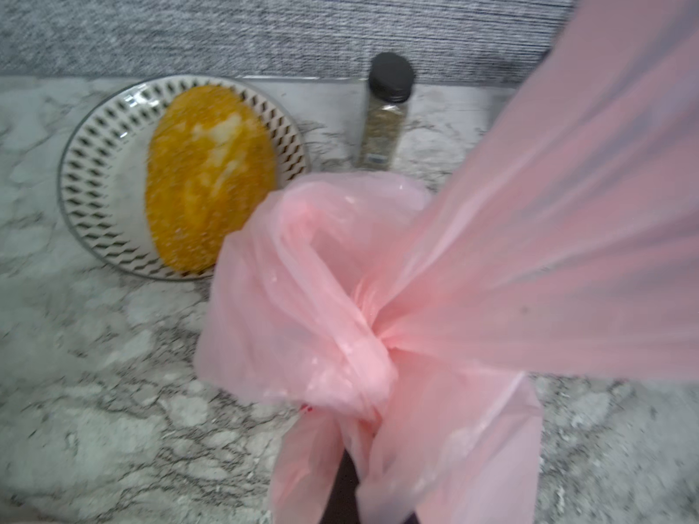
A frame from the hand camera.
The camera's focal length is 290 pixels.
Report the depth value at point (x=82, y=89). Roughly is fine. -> Roughly 32 centimeters
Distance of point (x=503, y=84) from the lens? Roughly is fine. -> Roughly 41 centimeters
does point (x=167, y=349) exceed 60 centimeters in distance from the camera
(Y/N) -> N
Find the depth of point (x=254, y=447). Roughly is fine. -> Roughly 24 centimeters
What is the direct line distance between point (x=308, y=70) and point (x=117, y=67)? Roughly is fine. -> Roughly 21 centimeters
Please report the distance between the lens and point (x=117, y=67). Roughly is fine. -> Roughly 35 centimeters
